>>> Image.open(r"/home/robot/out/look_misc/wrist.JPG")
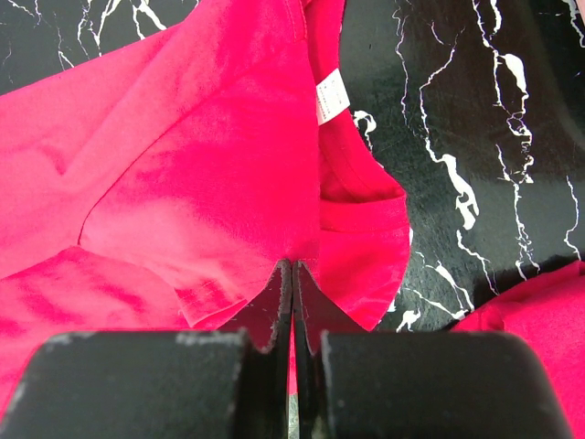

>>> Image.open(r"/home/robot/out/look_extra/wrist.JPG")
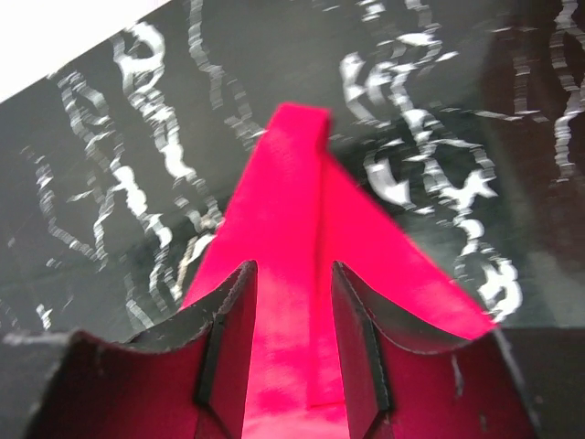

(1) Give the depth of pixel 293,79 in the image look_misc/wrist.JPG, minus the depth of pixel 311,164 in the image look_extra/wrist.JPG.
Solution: 2.2 in
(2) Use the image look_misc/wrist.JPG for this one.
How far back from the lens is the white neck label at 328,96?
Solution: 9.3 in
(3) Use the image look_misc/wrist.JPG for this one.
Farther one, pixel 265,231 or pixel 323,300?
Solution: pixel 265,231
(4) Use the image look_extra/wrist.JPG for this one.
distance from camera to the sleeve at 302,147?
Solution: 6.8 in
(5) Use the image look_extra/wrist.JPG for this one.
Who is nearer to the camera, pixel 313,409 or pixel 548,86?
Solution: pixel 548,86
